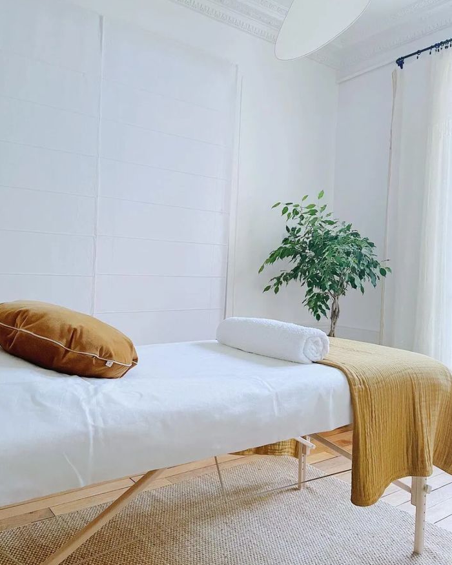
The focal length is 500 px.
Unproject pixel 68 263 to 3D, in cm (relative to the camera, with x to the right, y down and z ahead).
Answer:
(-84, -10, 269)

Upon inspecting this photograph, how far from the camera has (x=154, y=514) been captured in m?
1.95

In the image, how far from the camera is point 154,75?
297cm

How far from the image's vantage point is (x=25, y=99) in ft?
8.37

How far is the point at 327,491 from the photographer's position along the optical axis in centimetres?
222

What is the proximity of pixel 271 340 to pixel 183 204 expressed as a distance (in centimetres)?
161

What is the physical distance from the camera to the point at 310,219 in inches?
148

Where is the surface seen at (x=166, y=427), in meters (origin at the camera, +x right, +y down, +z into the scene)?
(-0.13, 0.33, 1.13)

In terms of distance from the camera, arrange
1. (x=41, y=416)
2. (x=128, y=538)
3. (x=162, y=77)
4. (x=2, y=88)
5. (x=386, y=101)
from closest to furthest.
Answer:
1. (x=41, y=416)
2. (x=128, y=538)
3. (x=2, y=88)
4. (x=162, y=77)
5. (x=386, y=101)

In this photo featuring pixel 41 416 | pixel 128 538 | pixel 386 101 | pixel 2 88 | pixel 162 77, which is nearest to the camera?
pixel 41 416

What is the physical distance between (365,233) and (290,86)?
1201mm

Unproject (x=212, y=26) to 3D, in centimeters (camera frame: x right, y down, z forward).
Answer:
(-9, -163, 321)

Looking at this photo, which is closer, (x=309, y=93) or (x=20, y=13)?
(x=20, y=13)

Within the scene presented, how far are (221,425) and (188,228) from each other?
2062 mm

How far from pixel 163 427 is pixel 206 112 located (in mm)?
2513

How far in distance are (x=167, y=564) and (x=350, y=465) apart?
128cm

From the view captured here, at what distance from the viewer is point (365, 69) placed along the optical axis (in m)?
3.74

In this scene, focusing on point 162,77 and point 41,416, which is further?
point 162,77

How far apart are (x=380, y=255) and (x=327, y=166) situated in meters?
0.84

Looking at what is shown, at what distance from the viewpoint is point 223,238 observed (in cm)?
333

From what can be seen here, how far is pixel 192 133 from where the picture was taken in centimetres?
315

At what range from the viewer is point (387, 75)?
3.62m
